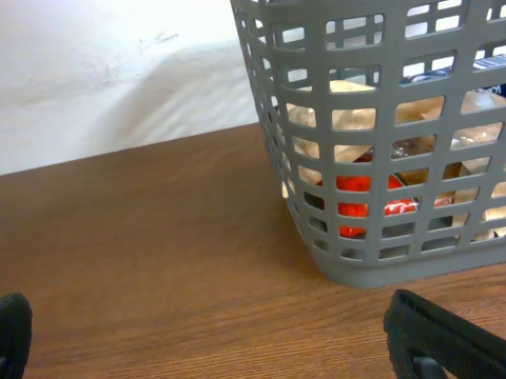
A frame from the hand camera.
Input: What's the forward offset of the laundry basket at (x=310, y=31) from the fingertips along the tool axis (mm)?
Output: 112
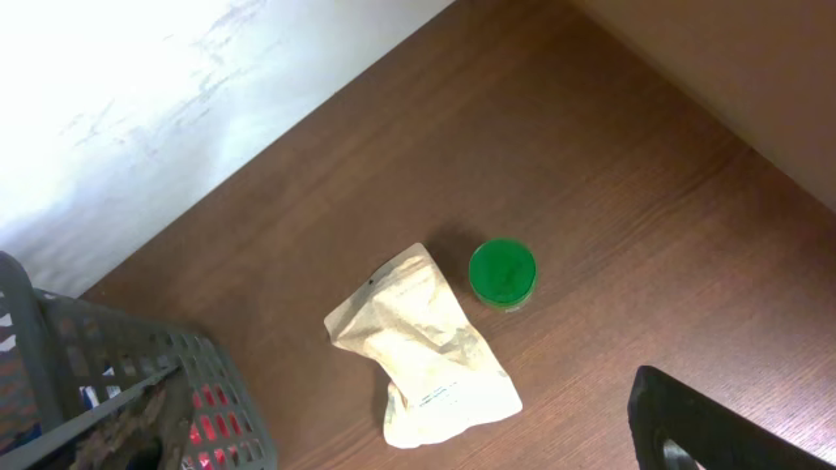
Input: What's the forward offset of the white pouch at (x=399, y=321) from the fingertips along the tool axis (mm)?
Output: 316
